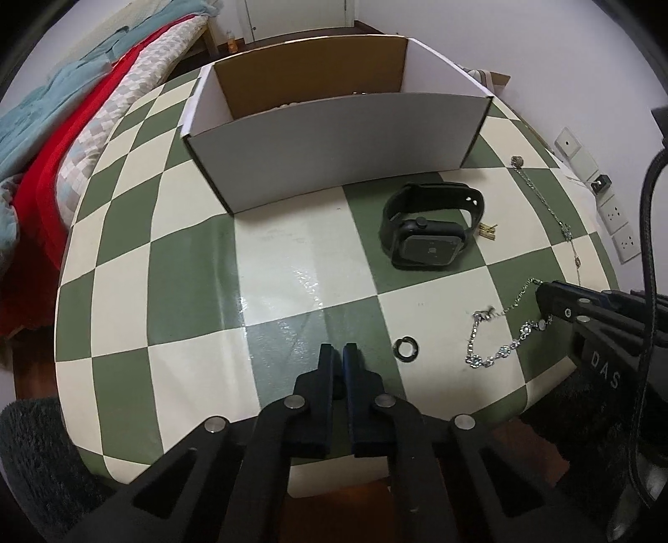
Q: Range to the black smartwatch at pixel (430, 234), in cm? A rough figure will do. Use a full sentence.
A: The range from the camera to the black smartwatch at pixel (430, 234) is 12 centimeters.
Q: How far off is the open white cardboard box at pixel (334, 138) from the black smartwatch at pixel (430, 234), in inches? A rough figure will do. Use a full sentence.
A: The distance from the black smartwatch at pixel (430, 234) to the open white cardboard box at pixel (334, 138) is 3 inches.
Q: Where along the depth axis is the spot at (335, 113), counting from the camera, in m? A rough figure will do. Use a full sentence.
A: In this image, the depth of the spot at (335, 113) is roughly 0.11 meters.
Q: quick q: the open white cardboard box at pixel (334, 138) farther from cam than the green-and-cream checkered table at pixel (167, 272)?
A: no
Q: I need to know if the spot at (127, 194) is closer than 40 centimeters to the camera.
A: yes
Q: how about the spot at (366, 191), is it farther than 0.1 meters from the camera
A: yes
